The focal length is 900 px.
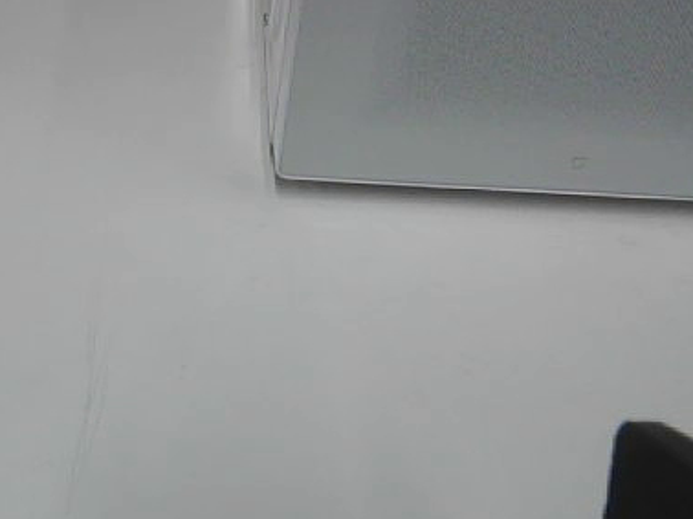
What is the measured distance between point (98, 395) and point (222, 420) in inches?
2.38

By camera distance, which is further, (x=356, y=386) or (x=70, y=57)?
(x=70, y=57)

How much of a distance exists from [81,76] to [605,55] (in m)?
0.320

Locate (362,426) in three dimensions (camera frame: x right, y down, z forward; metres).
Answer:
(0.007, 0.079, 0.428)

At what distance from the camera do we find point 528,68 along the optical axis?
0.486m

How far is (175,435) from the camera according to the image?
407 mm

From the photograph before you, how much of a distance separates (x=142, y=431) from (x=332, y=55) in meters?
0.212

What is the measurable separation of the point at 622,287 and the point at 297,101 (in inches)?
8.09

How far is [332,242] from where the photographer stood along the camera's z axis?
51.0 centimetres

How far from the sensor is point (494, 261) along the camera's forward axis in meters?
0.518

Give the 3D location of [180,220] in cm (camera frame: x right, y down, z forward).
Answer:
(-9.3, -2.2, 50.4)

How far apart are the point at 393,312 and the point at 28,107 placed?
10.46 inches

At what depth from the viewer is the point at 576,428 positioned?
446 mm

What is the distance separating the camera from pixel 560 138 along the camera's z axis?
0.522 metres

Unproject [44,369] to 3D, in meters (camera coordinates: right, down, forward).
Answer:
(-0.144, 0.053, 0.421)

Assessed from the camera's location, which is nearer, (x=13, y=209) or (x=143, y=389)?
(x=143, y=389)

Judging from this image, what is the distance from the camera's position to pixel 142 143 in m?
0.544

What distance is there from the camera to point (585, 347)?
19.04 inches

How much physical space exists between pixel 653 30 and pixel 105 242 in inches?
11.89

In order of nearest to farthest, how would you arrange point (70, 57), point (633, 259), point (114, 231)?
point (114, 231) → point (633, 259) → point (70, 57)

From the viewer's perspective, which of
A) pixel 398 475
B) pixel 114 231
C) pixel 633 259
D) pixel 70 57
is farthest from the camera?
pixel 70 57

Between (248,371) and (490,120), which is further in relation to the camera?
(490,120)

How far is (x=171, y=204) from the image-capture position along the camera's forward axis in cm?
51.2
